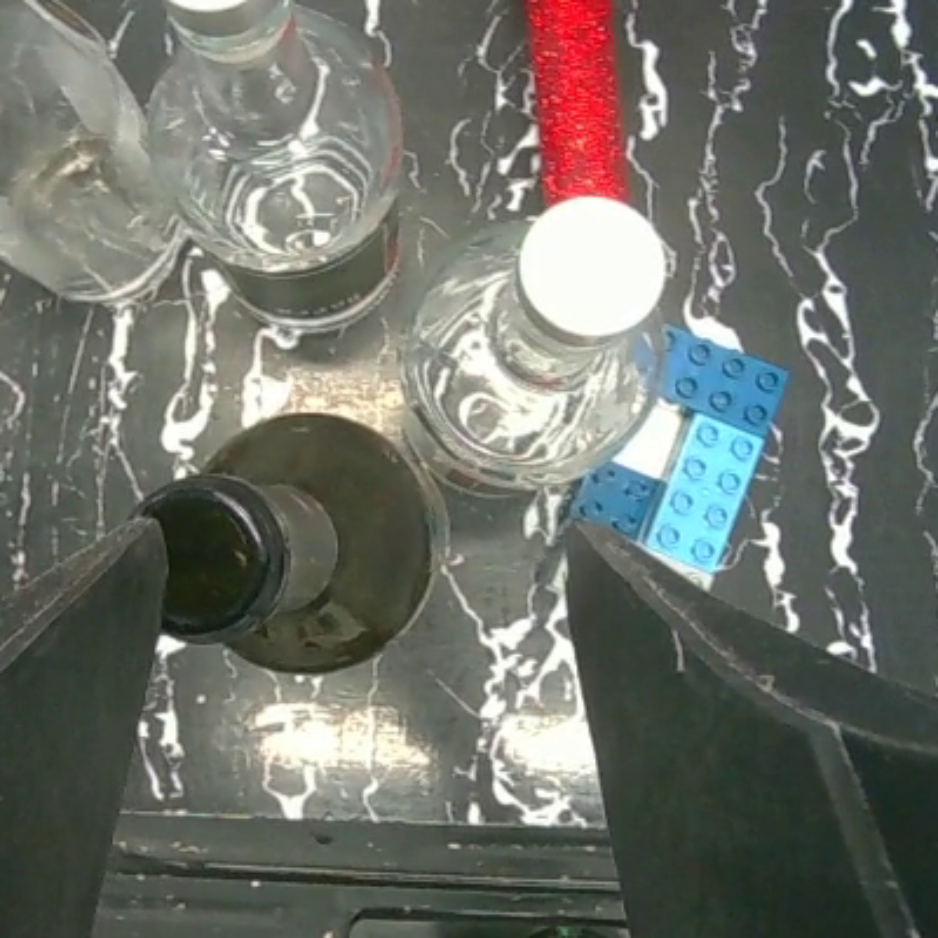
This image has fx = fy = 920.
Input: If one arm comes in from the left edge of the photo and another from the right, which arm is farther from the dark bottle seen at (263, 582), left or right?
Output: right
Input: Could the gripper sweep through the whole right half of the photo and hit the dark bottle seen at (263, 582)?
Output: no
